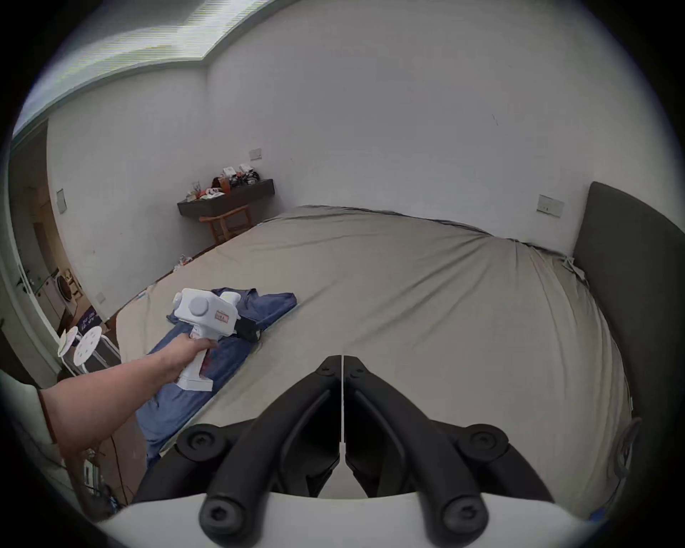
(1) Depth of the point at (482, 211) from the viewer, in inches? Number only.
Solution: 36.8
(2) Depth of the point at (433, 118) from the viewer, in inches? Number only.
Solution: 31.3
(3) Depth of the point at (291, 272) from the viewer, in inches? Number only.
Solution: 28.8
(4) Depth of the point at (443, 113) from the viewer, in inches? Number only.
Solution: 29.8
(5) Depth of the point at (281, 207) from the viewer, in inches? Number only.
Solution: 66.5
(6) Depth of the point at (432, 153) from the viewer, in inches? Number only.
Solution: 36.0
